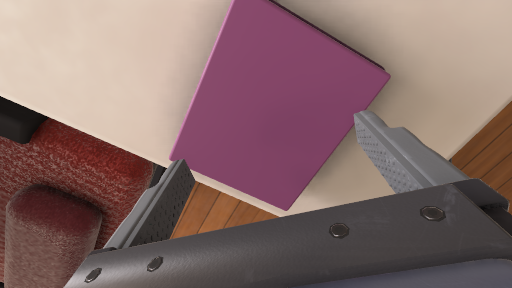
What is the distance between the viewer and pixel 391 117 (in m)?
0.240

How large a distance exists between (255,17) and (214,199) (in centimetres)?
122.2

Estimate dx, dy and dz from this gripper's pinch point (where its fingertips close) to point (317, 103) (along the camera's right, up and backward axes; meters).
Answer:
(0.042, 0.037, -0.036)

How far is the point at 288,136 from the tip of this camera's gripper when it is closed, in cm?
5.5

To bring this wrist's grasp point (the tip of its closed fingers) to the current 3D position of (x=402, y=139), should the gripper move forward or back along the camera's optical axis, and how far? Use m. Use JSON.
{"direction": "back", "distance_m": 0.053}

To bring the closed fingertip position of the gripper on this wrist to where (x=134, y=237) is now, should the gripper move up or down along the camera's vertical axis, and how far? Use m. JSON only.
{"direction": "down", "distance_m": 0.036}

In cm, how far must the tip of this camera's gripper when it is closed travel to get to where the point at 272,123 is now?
5.1

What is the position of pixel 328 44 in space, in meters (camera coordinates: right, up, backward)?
(0.052, 0.071, -0.172)

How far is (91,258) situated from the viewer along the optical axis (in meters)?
0.077

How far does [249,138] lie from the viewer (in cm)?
20.9

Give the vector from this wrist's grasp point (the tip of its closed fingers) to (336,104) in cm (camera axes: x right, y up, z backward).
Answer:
(5.7, 3.6, -3.5)

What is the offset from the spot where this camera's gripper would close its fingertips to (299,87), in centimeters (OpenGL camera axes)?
(2.6, 4.8, -3.1)

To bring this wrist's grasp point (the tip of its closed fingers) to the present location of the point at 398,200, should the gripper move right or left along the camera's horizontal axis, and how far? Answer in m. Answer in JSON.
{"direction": "right", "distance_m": 0.028}

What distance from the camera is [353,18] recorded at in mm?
202

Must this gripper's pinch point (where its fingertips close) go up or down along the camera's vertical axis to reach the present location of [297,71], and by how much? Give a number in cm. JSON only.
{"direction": "up", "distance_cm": 5.9}

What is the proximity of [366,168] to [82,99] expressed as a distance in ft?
1.024

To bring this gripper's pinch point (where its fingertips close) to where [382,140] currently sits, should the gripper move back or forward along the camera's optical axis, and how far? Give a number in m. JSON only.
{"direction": "back", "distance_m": 0.048}

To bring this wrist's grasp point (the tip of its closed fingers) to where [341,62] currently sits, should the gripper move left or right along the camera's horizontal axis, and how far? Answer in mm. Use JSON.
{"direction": "right", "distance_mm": 56}

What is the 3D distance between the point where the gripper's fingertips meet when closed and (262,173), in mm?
73

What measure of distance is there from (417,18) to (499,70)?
0.094 m
